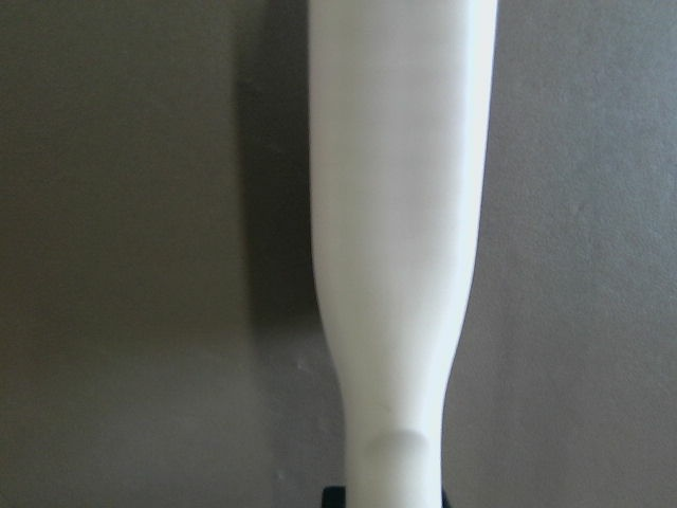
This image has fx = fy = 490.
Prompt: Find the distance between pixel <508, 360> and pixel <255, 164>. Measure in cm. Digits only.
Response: 11.3

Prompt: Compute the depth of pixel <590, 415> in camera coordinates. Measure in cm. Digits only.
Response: 18.3

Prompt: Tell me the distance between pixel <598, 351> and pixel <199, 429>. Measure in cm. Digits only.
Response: 14.7

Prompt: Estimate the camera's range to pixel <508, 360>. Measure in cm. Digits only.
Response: 17.8

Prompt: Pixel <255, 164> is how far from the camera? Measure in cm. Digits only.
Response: 16.2

